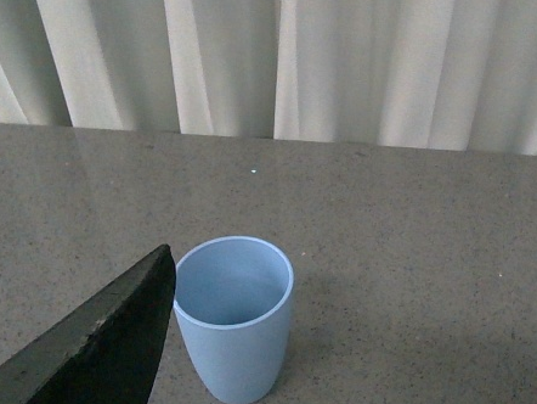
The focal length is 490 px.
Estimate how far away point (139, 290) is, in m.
0.083
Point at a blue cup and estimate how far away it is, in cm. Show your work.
Position in the image: (235, 279)
Edges: (226, 403), (237, 236)
Apparent size = √((237 − 226)² + (403 − 236)²) = 167 px
Physical size ≈ 11.6 cm
Distance = focal length × physical size / apparent size = 490 × 11.6 / 167 = 34.0 cm
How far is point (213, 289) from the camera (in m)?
0.349
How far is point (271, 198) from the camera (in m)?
0.559
